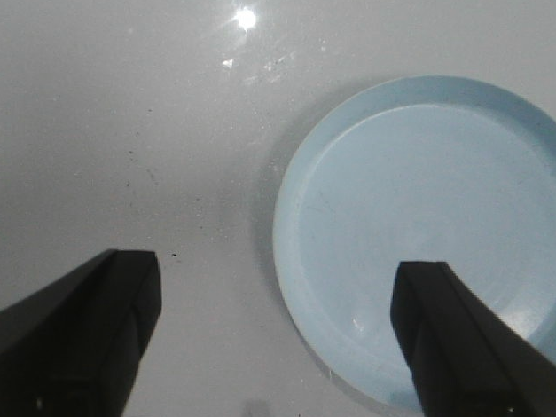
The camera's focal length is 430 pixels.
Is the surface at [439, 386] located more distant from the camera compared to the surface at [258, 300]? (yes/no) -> No.
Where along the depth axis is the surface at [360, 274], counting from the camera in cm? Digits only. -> 25.9
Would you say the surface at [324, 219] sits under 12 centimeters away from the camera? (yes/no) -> No.
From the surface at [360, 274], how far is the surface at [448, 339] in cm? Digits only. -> 17.8
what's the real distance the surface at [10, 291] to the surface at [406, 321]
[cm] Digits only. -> 26.0
